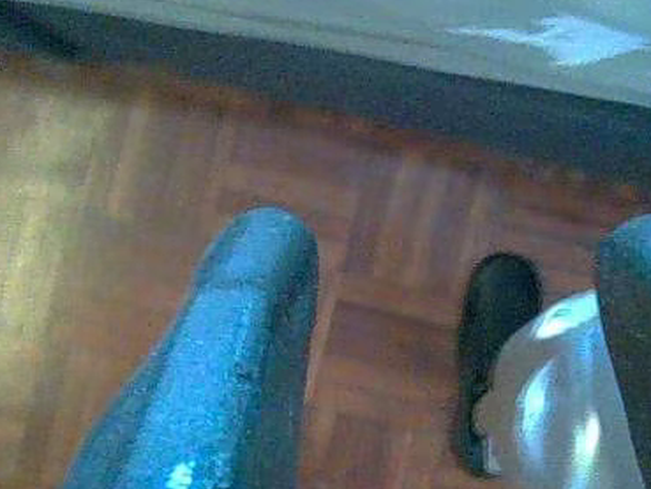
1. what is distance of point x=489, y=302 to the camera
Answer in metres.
It's roughly 0.623 m from the lens.
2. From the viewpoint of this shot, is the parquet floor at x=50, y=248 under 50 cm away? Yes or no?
no
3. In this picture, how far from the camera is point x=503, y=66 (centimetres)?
Looks like 37.0 cm.
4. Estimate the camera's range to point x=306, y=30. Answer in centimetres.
About 39.1 cm.
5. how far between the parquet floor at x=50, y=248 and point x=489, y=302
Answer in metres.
That's roughly 0.419 m.
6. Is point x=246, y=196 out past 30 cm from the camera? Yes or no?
yes
